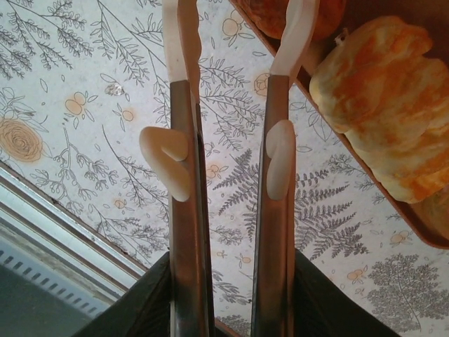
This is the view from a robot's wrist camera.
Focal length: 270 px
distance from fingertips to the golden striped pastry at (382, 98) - 11 cm
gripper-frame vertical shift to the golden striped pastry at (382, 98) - up by 4 cm
